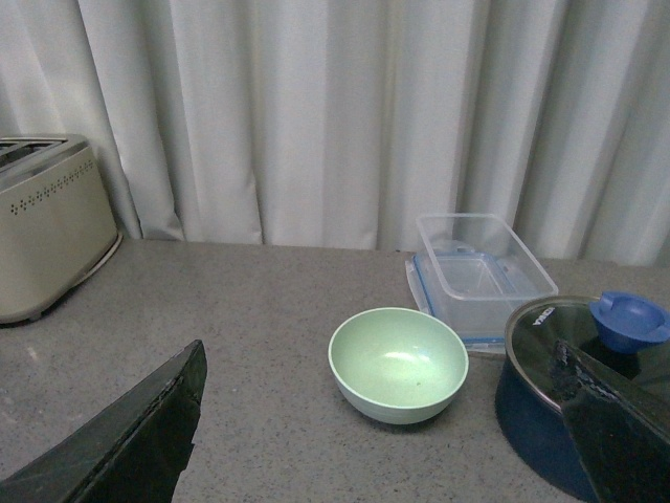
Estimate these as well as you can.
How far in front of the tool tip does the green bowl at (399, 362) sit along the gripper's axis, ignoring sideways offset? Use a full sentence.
The green bowl at (399, 362) lies ahead of the gripper tips, along the gripper axis, by 25.7 cm.

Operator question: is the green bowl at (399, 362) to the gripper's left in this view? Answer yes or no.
no

